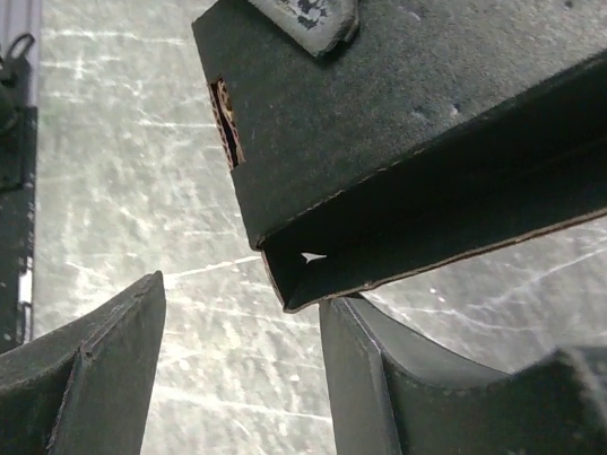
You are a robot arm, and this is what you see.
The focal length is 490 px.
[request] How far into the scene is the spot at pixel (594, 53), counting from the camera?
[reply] About 9.2 centimeters
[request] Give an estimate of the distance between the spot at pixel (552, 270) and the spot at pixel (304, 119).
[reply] About 40.4 centimeters
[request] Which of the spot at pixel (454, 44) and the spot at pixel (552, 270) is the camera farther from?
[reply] The spot at pixel (552, 270)
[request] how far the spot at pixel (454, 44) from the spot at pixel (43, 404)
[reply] About 10.1 centimeters
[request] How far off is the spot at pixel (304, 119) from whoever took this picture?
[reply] About 12.7 centimeters
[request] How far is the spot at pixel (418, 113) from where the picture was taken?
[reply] About 10.9 centimeters
